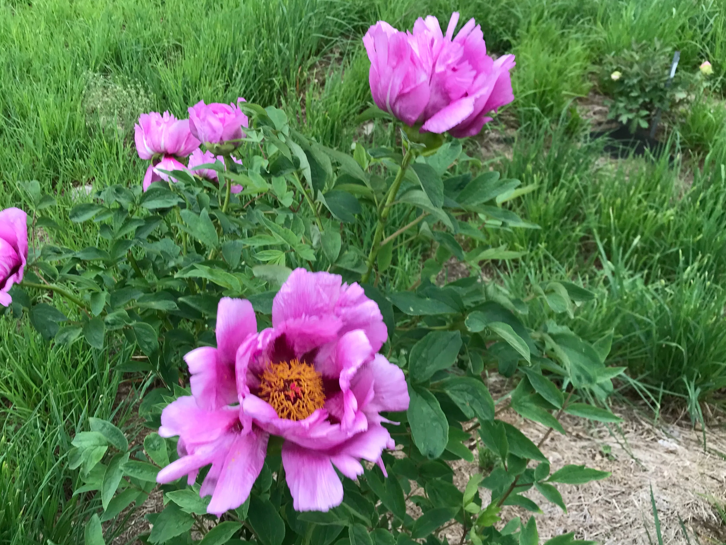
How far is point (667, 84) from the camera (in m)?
2.150
